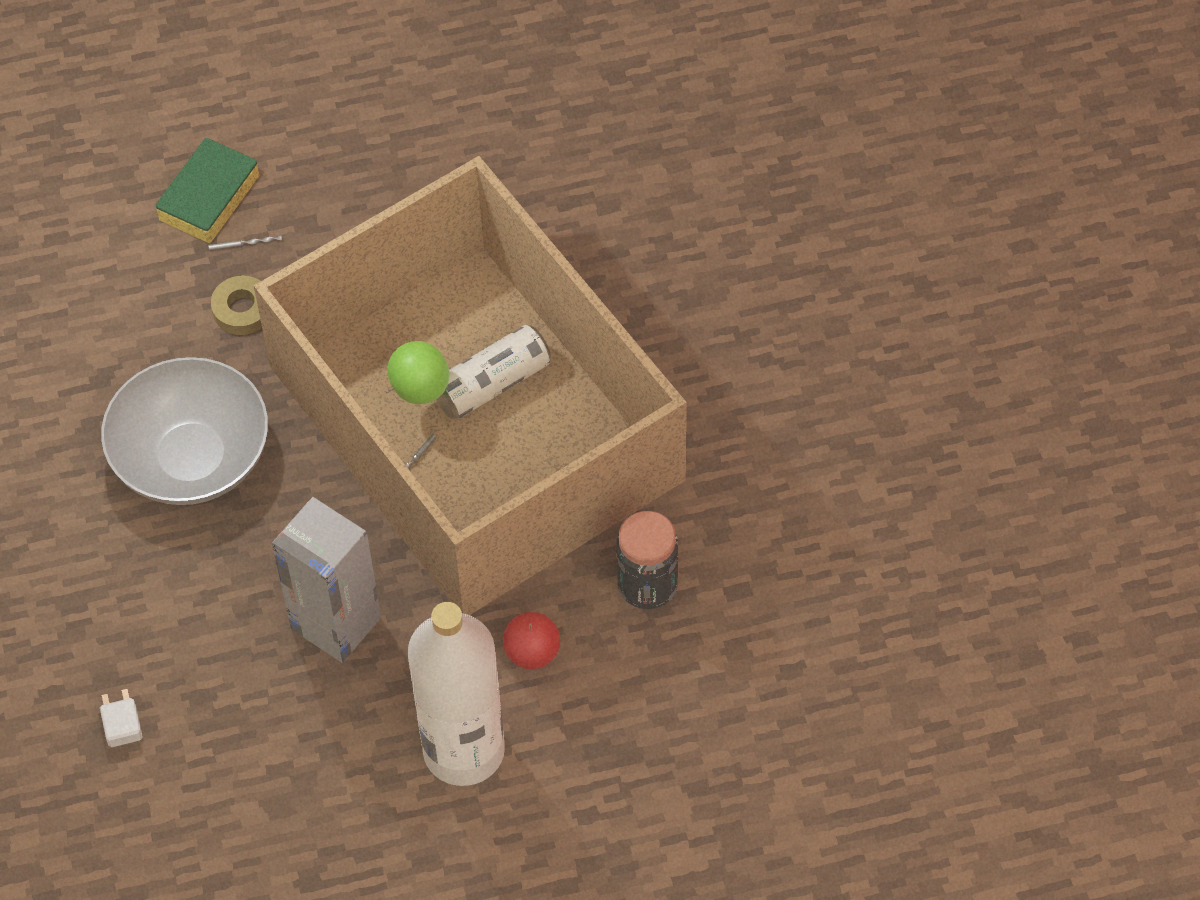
- Based on this photo, what's the distance between the sponge at pixel (x=207, y=190) and the can at pixel (x=494, y=371)?
Options: 0.4 meters | 0.3 meters | 1.2 meters | 0.7 meters
- 0.4 meters
- Please report the distance between the lens and the can at pixel (x=494, y=371).
Options: 2.1 meters | 3.6 meters
- 3.6 meters
- In this picture, how far from the camera is the sponge at pixel (x=207, y=190)?
Options: 2.3 meters | 3.7 meters
- 3.7 meters
